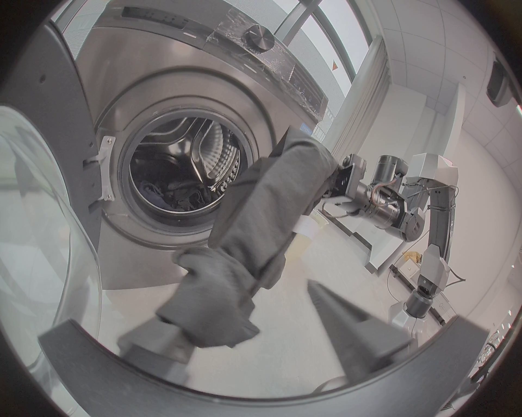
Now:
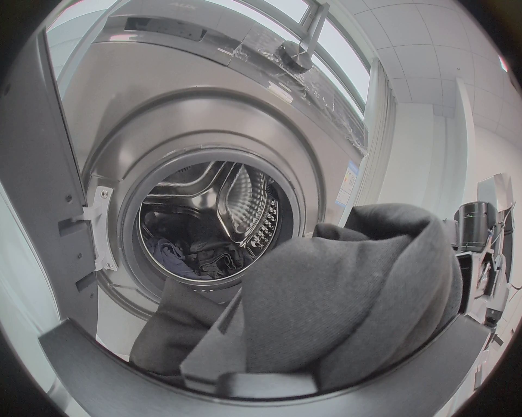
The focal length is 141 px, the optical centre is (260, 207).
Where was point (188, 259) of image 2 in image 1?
[166, 196]
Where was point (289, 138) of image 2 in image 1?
[247, 102]
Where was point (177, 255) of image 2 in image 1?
[157, 193]
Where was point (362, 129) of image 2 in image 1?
[321, 99]
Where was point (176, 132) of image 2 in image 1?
[163, 97]
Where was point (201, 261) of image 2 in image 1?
[177, 197]
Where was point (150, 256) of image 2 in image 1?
[137, 191]
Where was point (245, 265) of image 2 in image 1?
[212, 201]
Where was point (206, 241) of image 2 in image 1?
[181, 181]
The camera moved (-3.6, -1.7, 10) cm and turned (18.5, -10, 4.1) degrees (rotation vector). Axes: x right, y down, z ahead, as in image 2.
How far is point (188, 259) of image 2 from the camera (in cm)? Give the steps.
Match in image 1: (166, 196)
Lens distortion: too large to triangulate
Depth ≈ 33.8 cm
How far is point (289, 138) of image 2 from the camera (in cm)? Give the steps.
Match in image 1: (247, 102)
Lens distortion: too large to triangulate
Depth ≈ 20.6 cm
